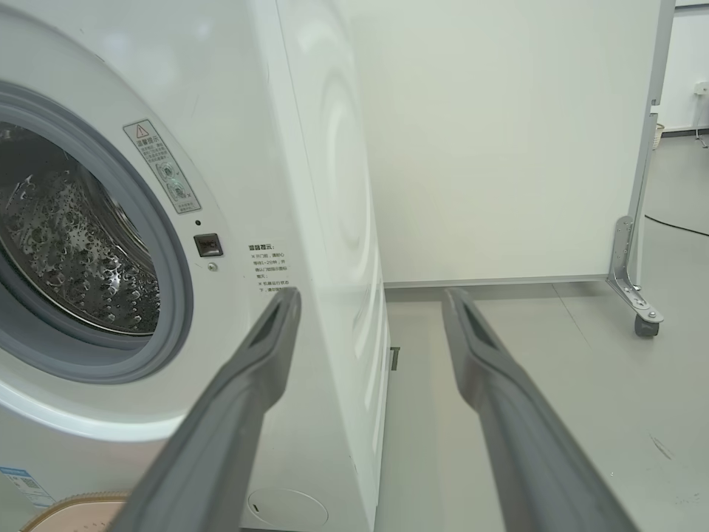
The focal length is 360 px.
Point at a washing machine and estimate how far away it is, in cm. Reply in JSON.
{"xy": [128, 183], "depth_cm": 31.6}
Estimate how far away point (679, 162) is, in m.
2.026
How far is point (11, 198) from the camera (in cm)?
48.4
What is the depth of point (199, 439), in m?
0.065
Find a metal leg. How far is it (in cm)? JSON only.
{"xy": [650, 318], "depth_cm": 80.2}
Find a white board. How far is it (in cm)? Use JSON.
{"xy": [506, 80], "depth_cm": 76.9}
